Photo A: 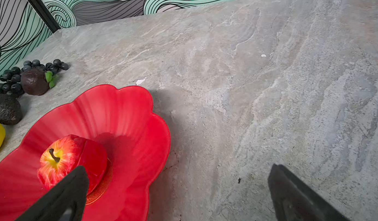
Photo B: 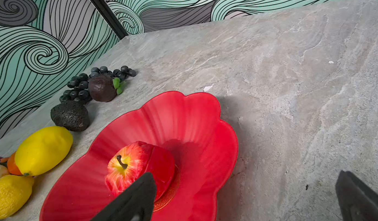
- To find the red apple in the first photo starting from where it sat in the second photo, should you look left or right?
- left
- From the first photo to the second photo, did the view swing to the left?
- yes
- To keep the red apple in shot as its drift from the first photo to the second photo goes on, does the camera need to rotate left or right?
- right
